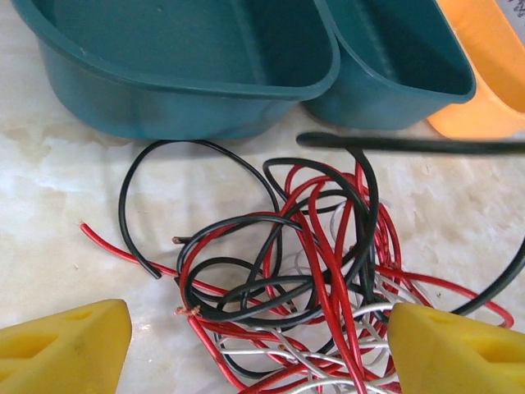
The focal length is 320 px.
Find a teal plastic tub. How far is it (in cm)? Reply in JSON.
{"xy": [203, 82], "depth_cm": 13.7}
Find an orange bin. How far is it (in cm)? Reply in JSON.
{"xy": [495, 114], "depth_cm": 29.5}
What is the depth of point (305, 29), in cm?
21.1
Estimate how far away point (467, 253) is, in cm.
28.5
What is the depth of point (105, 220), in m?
0.162
